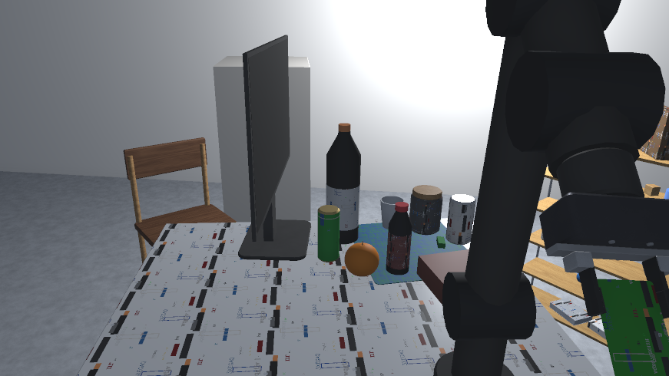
Q1. Distance between the bottle located at (399, 240) and the jar located at (425, 209) please
Roughly is fine.
A1. That's roughly 0.2 metres.

Q2. Compare the depth of the jar located at (425, 209) and the bottle located at (399, 240). Which is farther?
A2. the jar

Q3. Find which of the point at (431, 267) and the can located at (460, 219) lies farther from the camera.
A3. I think the can located at (460, 219).

Q4. Work out whether the point at (574, 44) or the point at (349, 157) is the more distant one.
A4. It would be the point at (349, 157).

Q5. Is the point at (460, 200) nearer to the point the photo was taken from than the point at (544, 297)? Answer yes or no.
A5. Yes.

Q6. What is the depth value of the point at (577, 309)? Roughly is fine.
A6. It's roughly 2.5 metres from the lens.

